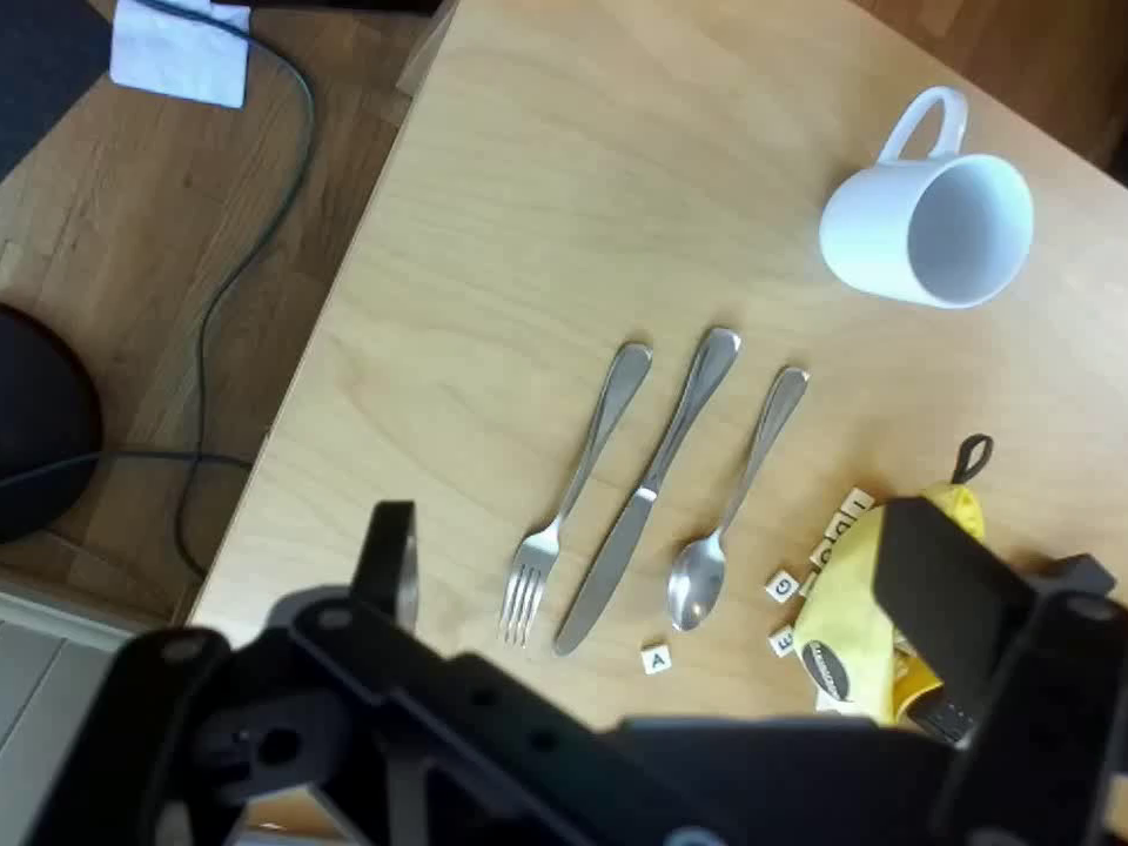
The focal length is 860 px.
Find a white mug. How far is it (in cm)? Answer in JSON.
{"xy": [878, 240], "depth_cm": 49.8}
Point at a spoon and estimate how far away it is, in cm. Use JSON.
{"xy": [696, 579], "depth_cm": 59.1}
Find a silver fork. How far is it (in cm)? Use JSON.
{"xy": [542, 545], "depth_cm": 57.4}
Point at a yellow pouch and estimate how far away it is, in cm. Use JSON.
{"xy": [848, 588], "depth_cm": 60.3}
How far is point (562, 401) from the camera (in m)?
0.554
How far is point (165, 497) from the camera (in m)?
1.387
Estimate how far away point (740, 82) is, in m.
0.525
